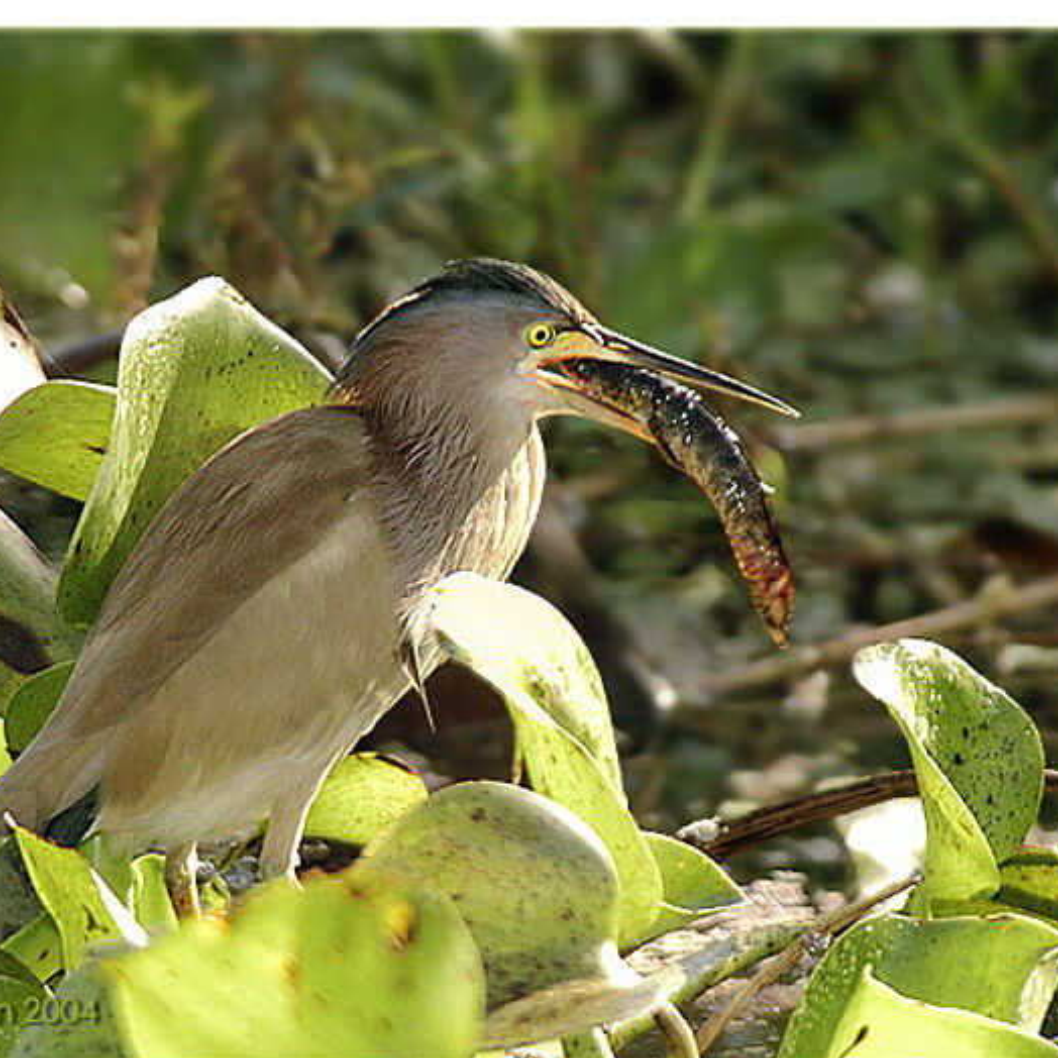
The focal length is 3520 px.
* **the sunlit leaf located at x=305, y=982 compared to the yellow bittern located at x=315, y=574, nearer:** the sunlit leaf
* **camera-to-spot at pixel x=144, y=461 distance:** 85.9 centimetres
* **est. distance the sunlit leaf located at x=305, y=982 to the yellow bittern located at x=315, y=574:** 15.1 centimetres
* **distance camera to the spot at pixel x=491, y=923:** 77.6 centimetres
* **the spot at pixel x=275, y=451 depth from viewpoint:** 84.6 centimetres
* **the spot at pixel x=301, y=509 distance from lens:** 84.1 centimetres
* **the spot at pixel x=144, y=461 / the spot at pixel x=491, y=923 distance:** 15.8 centimetres
